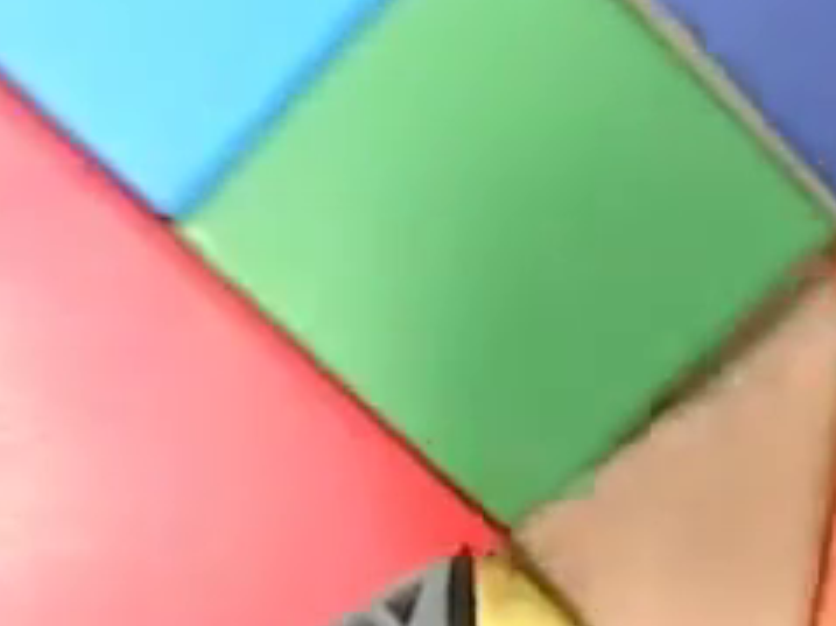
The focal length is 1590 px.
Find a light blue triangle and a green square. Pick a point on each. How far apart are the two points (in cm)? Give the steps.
Light blue triangle: at (155, 5), depth ≈ 11.6 cm
Green square: at (505, 215), depth ≈ 12.1 cm
Gap across the image ≈ 2.9 cm
Depth gap = 12.1 - 11.6 = 0.5 cm
Straight-line distance = sqrt(gap across the image^2 + depth gap^2) = sqrt(2.9^2 + 0.5^2) = 2.9 cm
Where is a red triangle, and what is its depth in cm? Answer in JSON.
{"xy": [131, 494], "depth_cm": 12.7}
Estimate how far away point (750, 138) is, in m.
0.118
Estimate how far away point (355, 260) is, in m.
0.121
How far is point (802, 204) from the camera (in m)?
0.119
